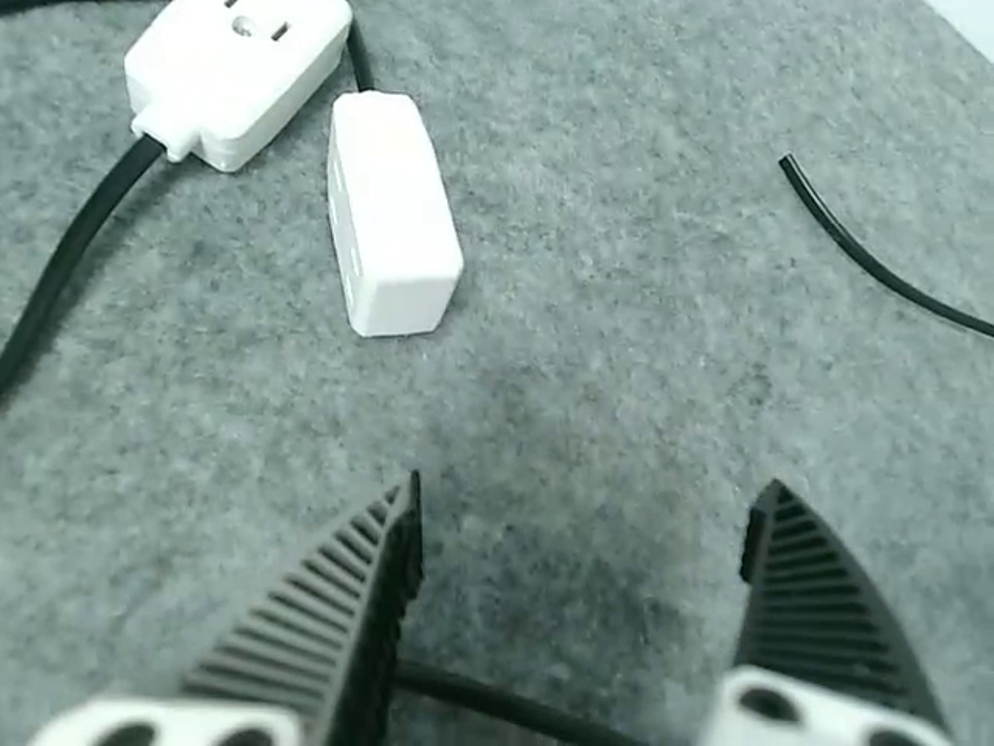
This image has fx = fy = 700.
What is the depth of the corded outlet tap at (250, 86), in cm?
15.6
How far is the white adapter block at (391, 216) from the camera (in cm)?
15.6
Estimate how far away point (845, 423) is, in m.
0.225
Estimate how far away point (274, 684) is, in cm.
7.8
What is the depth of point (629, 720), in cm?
16.4
